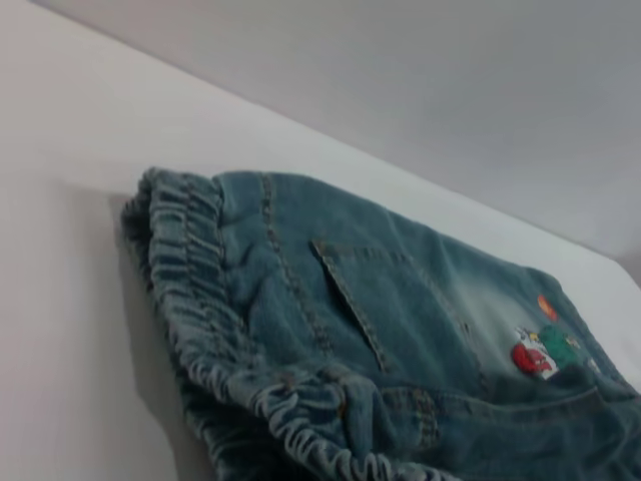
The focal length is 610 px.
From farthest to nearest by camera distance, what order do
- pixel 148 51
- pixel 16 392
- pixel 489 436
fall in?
pixel 148 51, pixel 489 436, pixel 16 392

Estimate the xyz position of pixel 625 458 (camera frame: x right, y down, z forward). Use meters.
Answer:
(0.207, 0.143, 0.408)

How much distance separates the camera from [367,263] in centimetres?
41.1

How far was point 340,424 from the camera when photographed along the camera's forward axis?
22.9cm

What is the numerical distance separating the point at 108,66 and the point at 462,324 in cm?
30.6

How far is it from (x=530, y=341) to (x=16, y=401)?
43.6 cm

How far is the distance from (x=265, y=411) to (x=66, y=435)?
0.07 m

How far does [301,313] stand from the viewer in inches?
12.50

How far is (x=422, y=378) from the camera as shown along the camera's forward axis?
1.197ft

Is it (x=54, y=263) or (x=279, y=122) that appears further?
(x=279, y=122)

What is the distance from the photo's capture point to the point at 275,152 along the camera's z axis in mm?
470

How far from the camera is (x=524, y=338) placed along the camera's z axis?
532 mm

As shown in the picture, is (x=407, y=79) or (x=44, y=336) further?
(x=407, y=79)

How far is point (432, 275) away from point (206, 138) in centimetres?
20.2

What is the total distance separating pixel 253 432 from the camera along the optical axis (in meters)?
0.23

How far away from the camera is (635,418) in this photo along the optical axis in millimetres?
410

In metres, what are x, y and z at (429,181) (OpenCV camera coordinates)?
(0.124, -0.066, 0.653)

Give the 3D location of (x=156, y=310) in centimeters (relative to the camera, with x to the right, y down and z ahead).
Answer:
(-6.9, 2.9, 26.9)

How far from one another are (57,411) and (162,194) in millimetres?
105

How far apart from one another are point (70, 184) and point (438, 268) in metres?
0.30

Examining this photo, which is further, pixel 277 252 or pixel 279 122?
pixel 279 122

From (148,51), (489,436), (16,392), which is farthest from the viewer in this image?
(148,51)

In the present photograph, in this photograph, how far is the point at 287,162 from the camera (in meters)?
0.47
